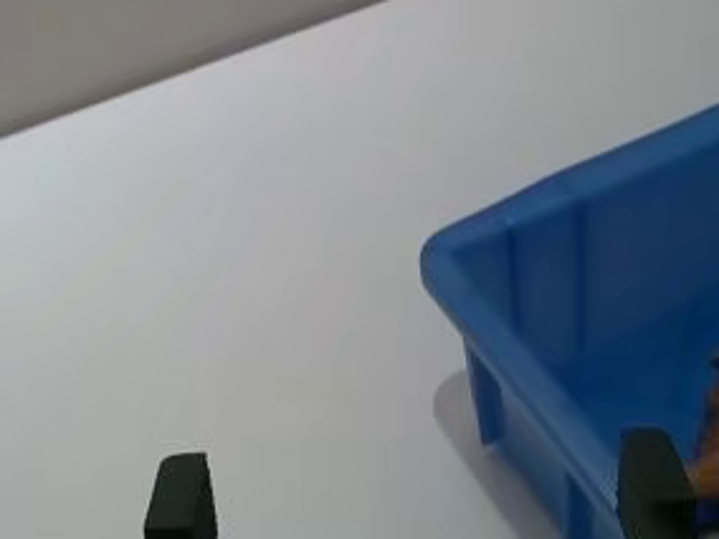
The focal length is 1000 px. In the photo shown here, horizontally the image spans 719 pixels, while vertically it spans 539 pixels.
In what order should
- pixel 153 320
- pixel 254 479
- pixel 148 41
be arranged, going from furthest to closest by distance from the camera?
pixel 148 41 → pixel 153 320 → pixel 254 479

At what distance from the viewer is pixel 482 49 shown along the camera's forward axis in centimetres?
48.5

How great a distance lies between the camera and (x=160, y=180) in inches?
17.30

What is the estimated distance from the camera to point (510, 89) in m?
0.457

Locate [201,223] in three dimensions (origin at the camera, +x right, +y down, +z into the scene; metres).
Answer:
(-0.066, -0.020, 0.417)

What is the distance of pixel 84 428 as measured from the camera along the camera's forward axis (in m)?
0.349

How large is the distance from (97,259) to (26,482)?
103 mm

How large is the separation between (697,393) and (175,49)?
319mm

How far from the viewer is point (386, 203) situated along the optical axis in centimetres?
41.3

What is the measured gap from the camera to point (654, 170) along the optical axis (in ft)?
0.970

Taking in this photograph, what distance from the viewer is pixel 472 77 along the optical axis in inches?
18.49

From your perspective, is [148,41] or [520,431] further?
[148,41]

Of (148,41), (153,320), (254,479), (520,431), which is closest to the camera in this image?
(520,431)

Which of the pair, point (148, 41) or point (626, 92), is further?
point (148, 41)

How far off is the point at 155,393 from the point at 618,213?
17.0cm

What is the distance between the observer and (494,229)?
28.4 cm

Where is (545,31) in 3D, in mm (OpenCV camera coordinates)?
(93, -119, 489)

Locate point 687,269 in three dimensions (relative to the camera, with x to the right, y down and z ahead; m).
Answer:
(0.108, -0.001, 0.331)

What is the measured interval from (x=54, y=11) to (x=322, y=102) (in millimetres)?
138

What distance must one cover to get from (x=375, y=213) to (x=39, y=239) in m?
0.142

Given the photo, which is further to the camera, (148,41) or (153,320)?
(148,41)

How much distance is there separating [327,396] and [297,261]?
0.067m

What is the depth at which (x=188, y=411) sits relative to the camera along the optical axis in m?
0.350
